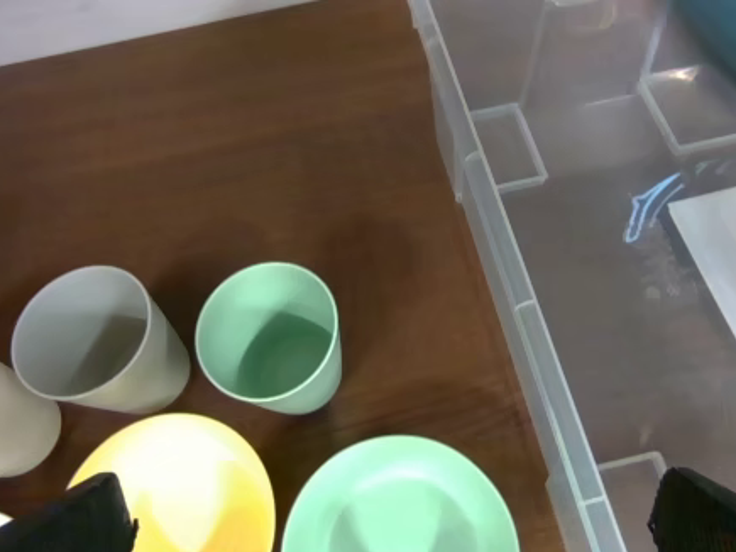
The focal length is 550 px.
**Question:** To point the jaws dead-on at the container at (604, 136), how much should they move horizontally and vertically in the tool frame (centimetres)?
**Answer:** right 16.2cm / up 0.3cm

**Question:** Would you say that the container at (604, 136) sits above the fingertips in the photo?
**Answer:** yes

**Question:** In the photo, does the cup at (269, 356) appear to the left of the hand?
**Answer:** yes

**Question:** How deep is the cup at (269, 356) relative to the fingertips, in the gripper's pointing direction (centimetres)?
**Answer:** roughly 24.4cm

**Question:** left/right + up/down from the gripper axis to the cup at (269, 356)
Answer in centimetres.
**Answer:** left 8.5cm / down 11.9cm

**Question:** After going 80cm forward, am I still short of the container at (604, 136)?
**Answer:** no

